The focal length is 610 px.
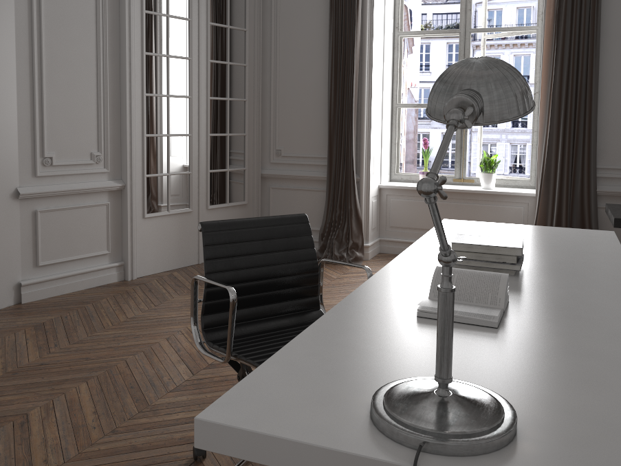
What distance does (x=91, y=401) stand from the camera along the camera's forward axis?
291 cm

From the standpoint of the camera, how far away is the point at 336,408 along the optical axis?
122cm

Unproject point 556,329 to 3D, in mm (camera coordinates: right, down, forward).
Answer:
(670, 261, 1682)

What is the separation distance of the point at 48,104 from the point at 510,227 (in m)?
3.26

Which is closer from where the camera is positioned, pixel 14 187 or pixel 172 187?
pixel 14 187

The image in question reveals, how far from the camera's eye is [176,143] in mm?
5201

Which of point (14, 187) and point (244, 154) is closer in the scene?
point (14, 187)

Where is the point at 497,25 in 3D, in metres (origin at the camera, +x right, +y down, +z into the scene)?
(2.65, -2.93, 8.34)

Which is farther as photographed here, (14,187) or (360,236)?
(360,236)

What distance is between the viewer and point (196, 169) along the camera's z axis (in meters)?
5.41

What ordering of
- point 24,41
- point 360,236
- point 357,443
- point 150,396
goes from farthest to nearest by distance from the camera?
point 360,236 → point 24,41 → point 150,396 → point 357,443

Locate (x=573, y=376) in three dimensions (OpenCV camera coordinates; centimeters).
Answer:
(58, 32, 138)

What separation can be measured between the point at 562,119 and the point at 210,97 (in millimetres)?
3035

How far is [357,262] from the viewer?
5.61 m

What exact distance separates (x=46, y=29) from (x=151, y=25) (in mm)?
885

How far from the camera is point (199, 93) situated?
5312mm

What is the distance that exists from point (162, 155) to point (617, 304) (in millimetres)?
3973

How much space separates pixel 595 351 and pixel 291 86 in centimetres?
477

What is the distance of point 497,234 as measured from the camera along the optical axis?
10.2ft

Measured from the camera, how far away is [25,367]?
3.28 metres

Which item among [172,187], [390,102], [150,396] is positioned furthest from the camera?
[390,102]

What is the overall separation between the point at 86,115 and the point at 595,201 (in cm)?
411

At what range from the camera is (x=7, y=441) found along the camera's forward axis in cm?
255
